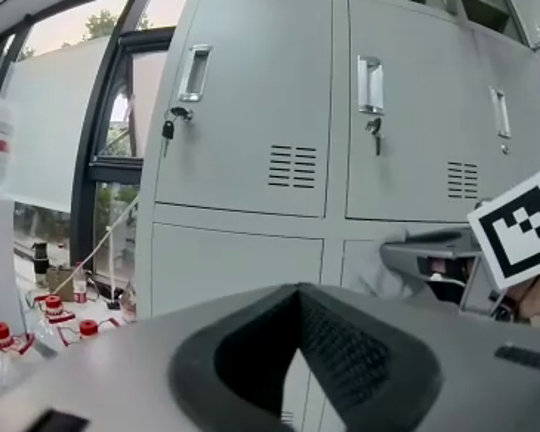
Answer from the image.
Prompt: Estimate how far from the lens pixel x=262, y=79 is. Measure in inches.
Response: Maybe 12.2 inches.

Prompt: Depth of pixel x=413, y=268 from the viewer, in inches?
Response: The camera is 8.1 inches from pixel x=413, y=268.

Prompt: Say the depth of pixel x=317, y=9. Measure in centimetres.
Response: Somewhere near 29.3 centimetres.

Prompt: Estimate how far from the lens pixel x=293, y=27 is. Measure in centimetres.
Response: 30.0 centimetres, roughly.

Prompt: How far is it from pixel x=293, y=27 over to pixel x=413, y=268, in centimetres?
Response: About 41.1 centimetres apart.

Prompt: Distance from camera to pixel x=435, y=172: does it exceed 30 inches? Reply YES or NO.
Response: NO

